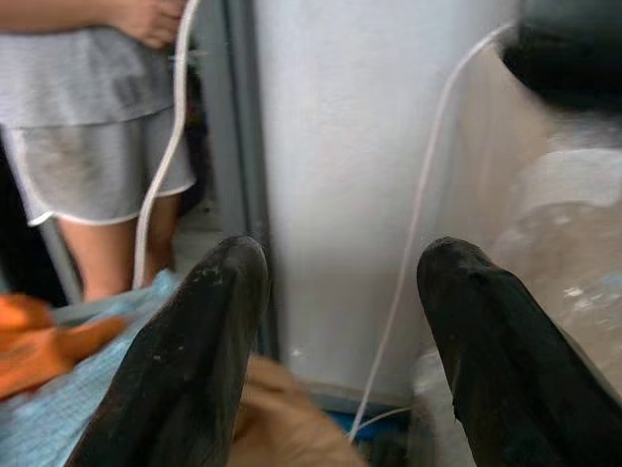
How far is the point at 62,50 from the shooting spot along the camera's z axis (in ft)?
2.000

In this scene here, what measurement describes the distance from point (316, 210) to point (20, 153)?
0.510 m

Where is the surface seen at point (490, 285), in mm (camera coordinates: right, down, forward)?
(32, 9, 72)

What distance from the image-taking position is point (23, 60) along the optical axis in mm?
605

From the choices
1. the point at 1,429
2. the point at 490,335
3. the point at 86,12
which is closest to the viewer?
the point at 490,335

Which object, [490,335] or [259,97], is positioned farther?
[259,97]

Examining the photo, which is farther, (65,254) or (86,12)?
(65,254)

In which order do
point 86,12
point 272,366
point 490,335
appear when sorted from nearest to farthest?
1. point 490,335
2. point 272,366
3. point 86,12

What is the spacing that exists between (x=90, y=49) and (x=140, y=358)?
0.716m

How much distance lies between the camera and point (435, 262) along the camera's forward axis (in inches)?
3.75

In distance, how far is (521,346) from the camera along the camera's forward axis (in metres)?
0.061

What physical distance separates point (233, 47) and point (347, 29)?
170mm

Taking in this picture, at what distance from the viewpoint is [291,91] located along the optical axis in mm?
659

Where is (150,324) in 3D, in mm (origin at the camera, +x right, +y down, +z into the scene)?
(-26, 15, 66)

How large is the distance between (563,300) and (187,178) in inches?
31.52

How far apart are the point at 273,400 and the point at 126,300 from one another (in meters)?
0.158

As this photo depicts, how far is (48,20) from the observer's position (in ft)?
1.879

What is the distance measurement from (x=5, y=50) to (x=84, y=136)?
6.00 inches

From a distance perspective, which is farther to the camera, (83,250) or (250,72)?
(83,250)

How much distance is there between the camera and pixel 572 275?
0.493 feet

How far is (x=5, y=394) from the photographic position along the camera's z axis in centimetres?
18.5

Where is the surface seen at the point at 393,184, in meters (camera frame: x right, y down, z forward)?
(0.144, -0.086, 0.696)

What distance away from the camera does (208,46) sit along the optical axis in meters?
0.576
